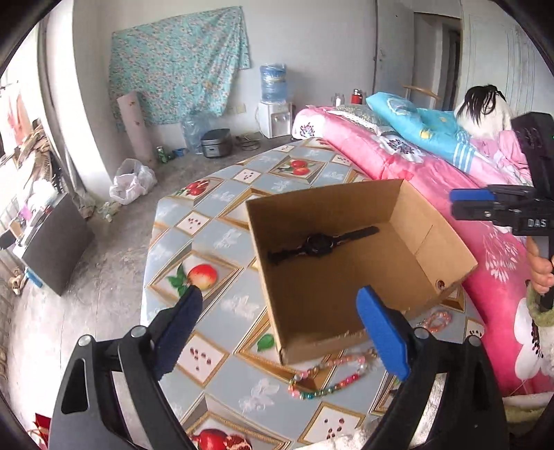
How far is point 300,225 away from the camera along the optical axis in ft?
1.199

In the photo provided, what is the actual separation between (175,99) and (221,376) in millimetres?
2065

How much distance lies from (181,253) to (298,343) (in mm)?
265

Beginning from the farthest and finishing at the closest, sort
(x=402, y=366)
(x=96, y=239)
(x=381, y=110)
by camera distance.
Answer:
(x=96, y=239)
(x=381, y=110)
(x=402, y=366)

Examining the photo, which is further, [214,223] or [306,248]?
[214,223]

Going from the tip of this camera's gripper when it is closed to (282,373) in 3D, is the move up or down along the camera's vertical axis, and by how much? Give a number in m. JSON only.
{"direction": "down", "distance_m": 0.148}

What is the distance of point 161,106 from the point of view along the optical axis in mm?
1471

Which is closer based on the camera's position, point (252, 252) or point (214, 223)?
point (252, 252)

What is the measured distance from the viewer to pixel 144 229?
1.114 m

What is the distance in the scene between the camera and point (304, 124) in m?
0.887

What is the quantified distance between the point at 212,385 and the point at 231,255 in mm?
223

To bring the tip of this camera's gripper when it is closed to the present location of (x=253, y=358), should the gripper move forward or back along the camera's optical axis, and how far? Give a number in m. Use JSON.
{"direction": "forward", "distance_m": 0.119}

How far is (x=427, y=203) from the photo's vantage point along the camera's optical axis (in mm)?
293

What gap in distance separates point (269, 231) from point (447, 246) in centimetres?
30.2

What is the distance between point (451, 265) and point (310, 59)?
7.154ft

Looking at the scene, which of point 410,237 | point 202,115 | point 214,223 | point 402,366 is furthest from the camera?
point 202,115

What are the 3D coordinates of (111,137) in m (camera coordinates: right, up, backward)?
(-1.396, 0.798, -1.245)

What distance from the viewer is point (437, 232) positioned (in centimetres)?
28.2

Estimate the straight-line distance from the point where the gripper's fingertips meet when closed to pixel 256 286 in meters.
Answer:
0.207

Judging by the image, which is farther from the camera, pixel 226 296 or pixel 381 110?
pixel 381 110

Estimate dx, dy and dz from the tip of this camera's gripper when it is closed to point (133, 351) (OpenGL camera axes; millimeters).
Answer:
(-52, -8, 76)

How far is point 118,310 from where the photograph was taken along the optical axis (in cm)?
74.8

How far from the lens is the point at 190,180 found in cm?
146.4

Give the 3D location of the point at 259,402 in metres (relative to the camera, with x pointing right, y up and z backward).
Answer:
(-0.022, -0.213, -0.205)

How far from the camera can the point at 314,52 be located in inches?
59.11

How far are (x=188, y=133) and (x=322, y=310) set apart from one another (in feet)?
6.231

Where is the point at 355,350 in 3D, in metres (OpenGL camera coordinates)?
(0.108, -0.162, -0.247)
